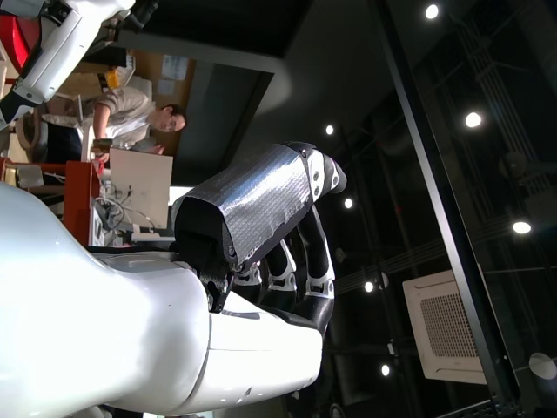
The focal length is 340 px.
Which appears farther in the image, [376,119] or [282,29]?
[376,119]

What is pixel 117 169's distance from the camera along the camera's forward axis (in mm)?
1889

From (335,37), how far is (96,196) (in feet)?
9.02

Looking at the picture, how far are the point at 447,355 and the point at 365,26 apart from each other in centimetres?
302.0

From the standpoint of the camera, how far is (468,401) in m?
3.08

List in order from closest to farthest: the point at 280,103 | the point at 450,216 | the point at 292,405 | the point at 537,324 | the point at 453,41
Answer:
the point at 450,216, the point at 537,324, the point at 453,41, the point at 280,103, the point at 292,405

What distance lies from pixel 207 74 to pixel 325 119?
1.56 meters

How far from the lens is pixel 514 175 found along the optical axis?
267.6 centimetres

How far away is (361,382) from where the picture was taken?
443.4 centimetres

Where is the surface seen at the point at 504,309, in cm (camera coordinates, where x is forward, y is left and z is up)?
(285.4, -186.4, -81.4)

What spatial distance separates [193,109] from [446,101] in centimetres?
304.8

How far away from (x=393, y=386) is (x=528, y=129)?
2.99 m

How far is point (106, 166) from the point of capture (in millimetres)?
1892

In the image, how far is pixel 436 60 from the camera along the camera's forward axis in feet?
11.31

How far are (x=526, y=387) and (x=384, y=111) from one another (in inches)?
120.46

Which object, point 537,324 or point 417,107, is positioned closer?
point 417,107

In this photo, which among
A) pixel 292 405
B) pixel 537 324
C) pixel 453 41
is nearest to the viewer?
pixel 537 324

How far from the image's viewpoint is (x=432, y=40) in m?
3.37

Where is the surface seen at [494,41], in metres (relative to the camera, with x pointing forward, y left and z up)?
(2.927, -1.831, 1.462)

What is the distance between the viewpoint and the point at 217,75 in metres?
4.05

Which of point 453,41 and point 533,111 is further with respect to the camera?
point 453,41

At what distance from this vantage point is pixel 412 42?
3368 mm

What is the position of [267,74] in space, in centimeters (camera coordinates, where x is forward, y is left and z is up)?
(385.9, 15.0, 154.1)
